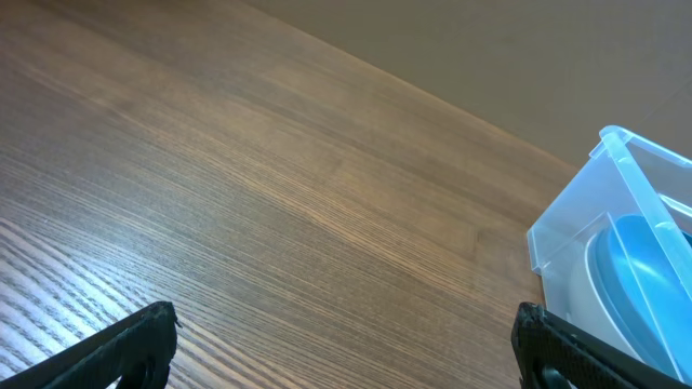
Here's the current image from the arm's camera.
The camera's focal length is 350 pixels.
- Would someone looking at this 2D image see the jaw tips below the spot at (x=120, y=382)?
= no
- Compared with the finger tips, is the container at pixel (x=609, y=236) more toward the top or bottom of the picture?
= top
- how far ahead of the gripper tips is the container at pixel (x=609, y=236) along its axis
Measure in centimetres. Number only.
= 16.1
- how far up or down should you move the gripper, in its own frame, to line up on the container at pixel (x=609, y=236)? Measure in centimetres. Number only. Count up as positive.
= -7.7
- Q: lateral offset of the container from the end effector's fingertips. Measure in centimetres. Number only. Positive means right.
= +20.7
